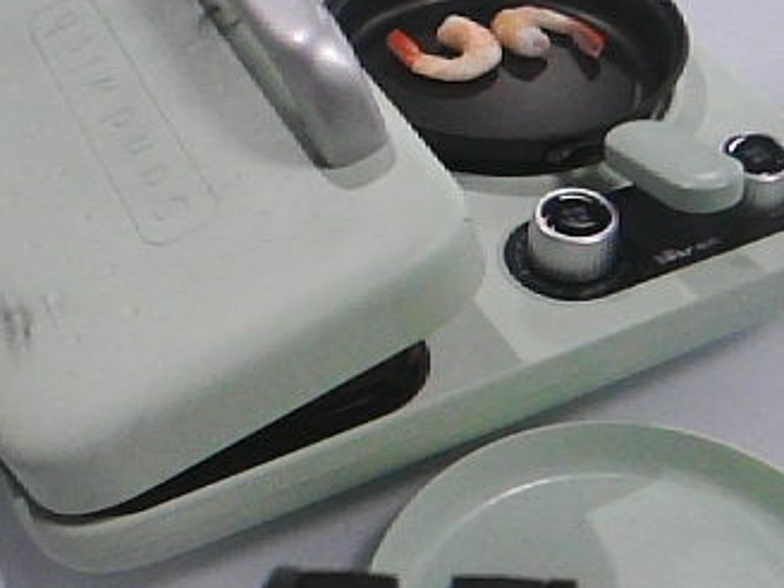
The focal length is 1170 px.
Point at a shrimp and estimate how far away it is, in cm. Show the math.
Position in the image: (517, 27)
Edge pixels: (493, 31), (601, 31)
Apparent span = 601 - 493 = 108 px
Actual span ~ 5.1 cm
Depth = focal length * actual span / apparent span = 1170 * 5.1 / 108 = 55.2 cm
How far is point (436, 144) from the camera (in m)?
0.478
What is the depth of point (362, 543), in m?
0.434
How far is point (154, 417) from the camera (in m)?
0.345
